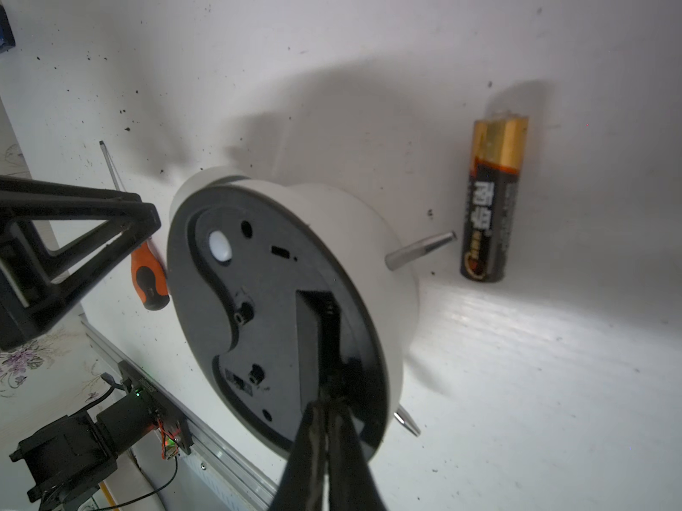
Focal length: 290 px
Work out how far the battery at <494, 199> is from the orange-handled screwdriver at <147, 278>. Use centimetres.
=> Around 27.8 centimetres.
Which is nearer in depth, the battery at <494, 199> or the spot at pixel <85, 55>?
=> The battery at <494, 199>.
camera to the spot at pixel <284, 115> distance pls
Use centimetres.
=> Around 13.6 centimetres.
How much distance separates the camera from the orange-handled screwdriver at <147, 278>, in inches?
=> Around 9.9 inches.
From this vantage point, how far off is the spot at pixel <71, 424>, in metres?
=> Around 0.346 metres.
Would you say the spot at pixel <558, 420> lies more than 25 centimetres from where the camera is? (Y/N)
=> N.
